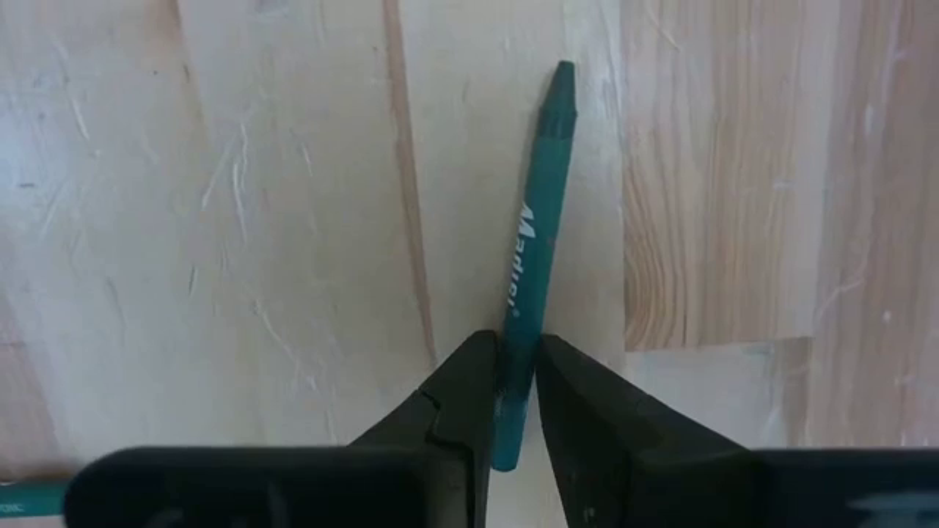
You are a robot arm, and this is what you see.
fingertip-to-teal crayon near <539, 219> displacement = 2 millimetres right, 32 millimetres up, 8 millimetres back.
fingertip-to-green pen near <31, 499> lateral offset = 106 millimetres left.
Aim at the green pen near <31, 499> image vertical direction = Down.
